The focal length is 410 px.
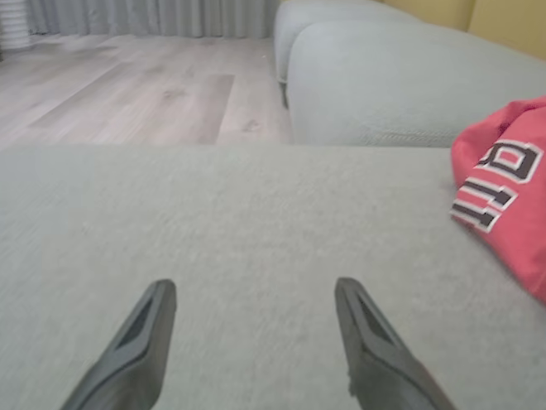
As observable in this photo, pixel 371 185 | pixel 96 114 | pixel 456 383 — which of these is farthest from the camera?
pixel 96 114

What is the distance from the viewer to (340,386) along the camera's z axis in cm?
15.6

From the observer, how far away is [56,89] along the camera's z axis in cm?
198.5

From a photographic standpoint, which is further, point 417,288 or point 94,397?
point 417,288

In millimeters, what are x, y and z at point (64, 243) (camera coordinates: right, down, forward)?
(-125, 23, 235)

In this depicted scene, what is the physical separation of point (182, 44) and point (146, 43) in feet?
0.91

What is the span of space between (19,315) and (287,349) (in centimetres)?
13.0

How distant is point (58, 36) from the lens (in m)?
3.38

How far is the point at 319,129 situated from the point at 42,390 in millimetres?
648

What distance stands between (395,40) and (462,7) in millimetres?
730

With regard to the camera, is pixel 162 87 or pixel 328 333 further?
pixel 162 87

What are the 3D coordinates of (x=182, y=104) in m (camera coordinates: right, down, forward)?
(-0.393, -0.429, 1.814)

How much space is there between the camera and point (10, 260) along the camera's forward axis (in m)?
0.22

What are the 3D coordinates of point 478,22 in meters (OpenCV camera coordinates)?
(0.693, -0.609, 1.469)

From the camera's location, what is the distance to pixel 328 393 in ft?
0.50

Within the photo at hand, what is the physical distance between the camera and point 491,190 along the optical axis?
0.803 feet

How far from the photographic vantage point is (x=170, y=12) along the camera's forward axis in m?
3.42

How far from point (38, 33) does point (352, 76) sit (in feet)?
11.79

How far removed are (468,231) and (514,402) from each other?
11.9 centimetres

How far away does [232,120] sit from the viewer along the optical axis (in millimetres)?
1654

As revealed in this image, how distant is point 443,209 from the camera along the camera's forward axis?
0.28 meters

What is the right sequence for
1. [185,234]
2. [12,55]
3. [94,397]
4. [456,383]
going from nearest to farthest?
1. [94,397]
2. [456,383]
3. [185,234]
4. [12,55]

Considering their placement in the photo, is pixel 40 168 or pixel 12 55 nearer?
pixel 40 168
